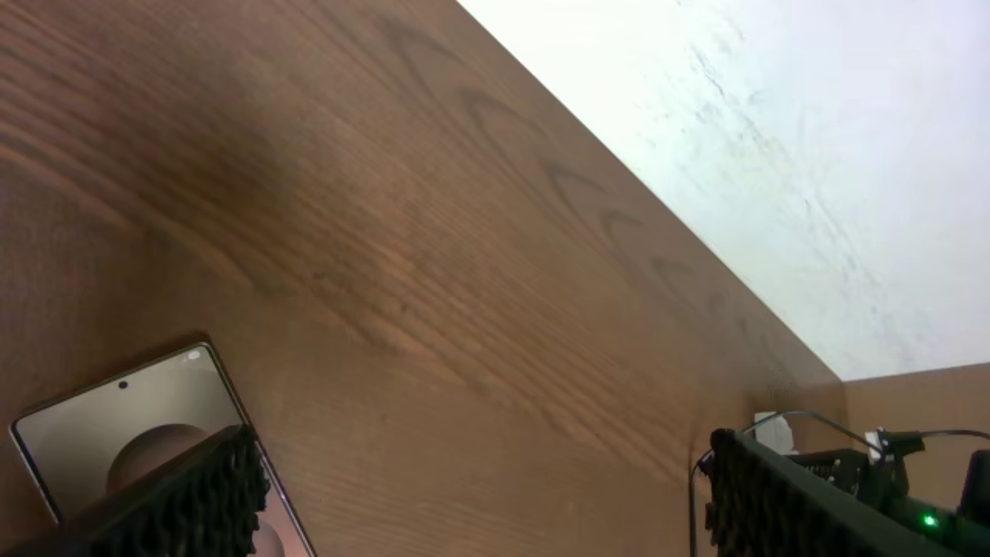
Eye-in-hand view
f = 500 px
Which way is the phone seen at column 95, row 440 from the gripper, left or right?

left

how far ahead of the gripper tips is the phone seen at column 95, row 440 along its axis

9.0 centimeters

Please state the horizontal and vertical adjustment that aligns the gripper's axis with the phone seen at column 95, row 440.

left by 17.3 centimeters, then down by 8.4 centimeters

